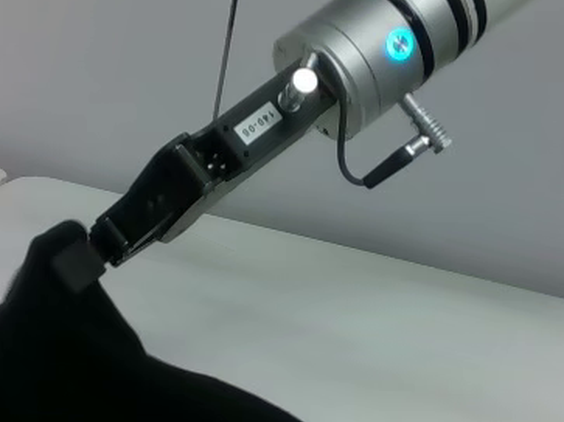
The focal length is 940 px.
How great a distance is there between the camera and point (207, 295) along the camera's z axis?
0.643 metres

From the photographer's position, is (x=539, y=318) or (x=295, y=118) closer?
(x=295, y=118)

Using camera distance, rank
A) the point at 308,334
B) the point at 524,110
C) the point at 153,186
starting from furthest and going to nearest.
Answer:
the point at 524,110 → the point at 308,334 → the point at 153,186

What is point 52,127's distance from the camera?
0.849 metres

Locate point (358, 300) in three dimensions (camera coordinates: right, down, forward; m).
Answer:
(0.055, 0.065, 0.688)

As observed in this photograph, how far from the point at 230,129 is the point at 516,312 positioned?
372 millimetres

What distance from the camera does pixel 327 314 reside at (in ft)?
2.135

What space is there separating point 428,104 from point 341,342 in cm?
26.6

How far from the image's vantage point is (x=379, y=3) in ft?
1.528

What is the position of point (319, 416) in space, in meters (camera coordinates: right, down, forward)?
(0.020, 0.112, 0.510)

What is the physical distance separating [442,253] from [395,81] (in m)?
0.384

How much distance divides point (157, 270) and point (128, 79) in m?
0.229

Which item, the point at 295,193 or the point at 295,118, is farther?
the point at 295,193

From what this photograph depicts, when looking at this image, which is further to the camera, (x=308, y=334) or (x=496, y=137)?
(x=496, y=137)

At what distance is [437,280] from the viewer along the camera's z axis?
76.2cm

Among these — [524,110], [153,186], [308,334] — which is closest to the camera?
[153,186]

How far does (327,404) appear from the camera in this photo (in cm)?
52.6

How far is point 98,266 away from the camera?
42.8 cm

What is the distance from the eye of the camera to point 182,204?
1.408 ft

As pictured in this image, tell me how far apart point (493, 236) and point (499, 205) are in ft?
0.090

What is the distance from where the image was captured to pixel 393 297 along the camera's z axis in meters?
0.708

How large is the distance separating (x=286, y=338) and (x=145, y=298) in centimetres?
9.8

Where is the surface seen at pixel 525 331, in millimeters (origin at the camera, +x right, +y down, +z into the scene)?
(175, 87, 692)
